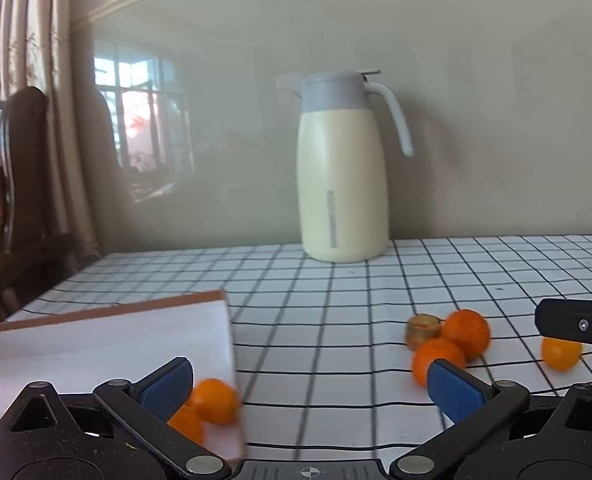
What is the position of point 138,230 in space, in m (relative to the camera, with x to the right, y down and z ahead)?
(-0.333, -0.025, 0.710)

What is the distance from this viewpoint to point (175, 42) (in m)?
0.598

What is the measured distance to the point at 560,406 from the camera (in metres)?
0.066

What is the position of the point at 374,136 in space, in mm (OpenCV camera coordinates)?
(109, -148, 486)

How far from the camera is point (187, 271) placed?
542 millimetres

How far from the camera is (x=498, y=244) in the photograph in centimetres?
51.8

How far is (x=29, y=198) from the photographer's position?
0.581m

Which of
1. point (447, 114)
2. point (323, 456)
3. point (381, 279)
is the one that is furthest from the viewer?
point (447, 114)

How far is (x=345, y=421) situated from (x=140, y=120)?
2.171 feet

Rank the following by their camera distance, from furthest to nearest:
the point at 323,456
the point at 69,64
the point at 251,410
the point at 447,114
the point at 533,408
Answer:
the point at 69,64, the point at 447,114, the point at 251,410, the point at 323,456, the point at 533,408

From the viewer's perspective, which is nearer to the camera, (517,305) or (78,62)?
(517,305)

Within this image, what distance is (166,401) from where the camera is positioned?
0.353 ft

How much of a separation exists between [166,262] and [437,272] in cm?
43.5

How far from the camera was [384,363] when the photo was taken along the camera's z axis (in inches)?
10.81

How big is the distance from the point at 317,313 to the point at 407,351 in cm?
11.5

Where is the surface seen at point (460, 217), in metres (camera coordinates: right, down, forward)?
(0.291, -0.045, 0.593)

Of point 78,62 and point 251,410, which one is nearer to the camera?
point 251,410

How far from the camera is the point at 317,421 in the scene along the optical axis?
0.716 ft

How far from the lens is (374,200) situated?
497 mm

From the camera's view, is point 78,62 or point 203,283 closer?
point 203,283

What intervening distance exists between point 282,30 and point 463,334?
1.861ft

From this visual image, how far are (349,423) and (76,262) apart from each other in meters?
0.714

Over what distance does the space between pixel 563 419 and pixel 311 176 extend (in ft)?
1.484
